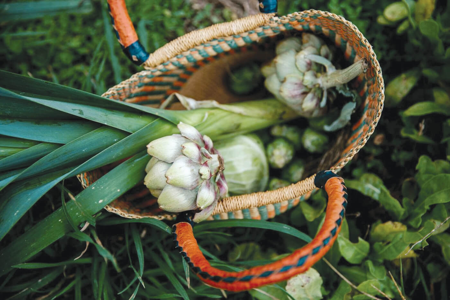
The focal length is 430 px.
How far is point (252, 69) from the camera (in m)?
0.761
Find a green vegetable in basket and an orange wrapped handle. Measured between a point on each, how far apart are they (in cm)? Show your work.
Green vegetable in basket: at (306, 74), depth: about 64.1 cm
Orange wrapped handle: at (276, 267), depth: about 43.5 cm
Difference in the image plane: about 23.8 cm
Depth difference = 64.1 - 43.5 = 20.6 cm
Straight-line distance = sqrt(difference in the image plane^2 + depth difference^2) = sqrt(23.8^2 + 20.6^2) = 31.5 cm
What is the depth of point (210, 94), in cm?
79.3
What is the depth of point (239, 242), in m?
0.762
